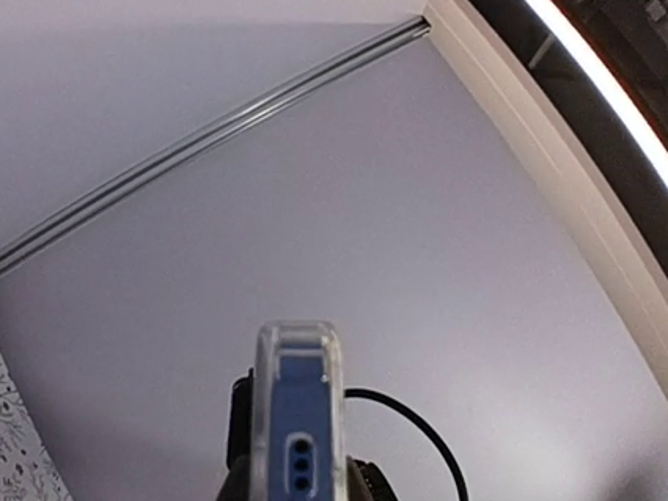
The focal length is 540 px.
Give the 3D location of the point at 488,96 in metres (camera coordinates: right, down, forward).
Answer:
(0.797, -0.774, 2.593)

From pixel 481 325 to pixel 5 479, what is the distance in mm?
742

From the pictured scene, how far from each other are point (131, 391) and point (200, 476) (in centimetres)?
17.2

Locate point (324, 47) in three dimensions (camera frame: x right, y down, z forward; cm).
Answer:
(-1.3, -33.6, 84.7)

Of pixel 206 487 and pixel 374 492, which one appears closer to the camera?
pixel 374 492

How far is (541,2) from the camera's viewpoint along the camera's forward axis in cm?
196.7

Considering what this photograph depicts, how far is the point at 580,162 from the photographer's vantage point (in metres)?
2.44

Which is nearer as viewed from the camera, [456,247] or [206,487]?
[206,487]

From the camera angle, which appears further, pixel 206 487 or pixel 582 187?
pixel 582 187

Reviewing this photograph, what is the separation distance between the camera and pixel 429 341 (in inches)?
33.24

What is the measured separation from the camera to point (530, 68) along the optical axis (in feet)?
8.32

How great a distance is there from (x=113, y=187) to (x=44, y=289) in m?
0.21

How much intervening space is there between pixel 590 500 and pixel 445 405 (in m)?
0.33

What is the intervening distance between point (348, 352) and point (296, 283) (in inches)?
5.37

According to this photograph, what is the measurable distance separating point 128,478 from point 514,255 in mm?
732

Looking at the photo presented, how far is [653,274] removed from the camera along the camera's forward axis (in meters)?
2.35

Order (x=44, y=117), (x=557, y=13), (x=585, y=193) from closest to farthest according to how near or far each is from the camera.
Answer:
(x=44, y=117) → (x=557, y=13) → (x=585, y=193)

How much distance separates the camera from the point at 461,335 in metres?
0.85

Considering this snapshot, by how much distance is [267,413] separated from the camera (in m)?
0.07

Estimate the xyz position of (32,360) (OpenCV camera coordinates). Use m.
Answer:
(-0.495, 0.191, 0.781)

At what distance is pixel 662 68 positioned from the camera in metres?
2.30

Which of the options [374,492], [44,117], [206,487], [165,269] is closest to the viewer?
[374,492]

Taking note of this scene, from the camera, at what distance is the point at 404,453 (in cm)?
80.5
